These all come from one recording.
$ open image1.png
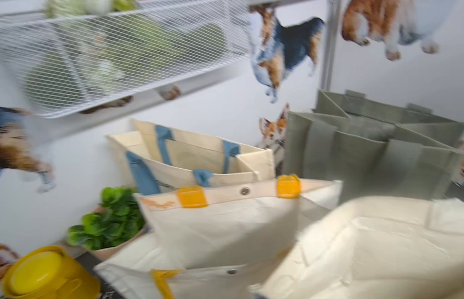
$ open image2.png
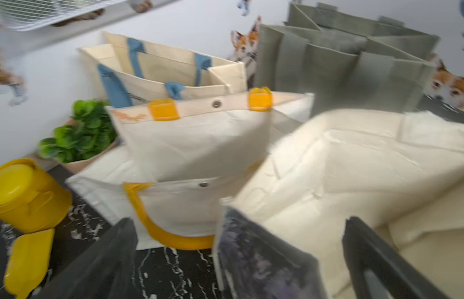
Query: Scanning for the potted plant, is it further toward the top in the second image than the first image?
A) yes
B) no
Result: A)
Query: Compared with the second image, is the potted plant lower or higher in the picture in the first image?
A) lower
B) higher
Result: A)
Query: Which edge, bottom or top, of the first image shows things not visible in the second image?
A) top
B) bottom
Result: A)
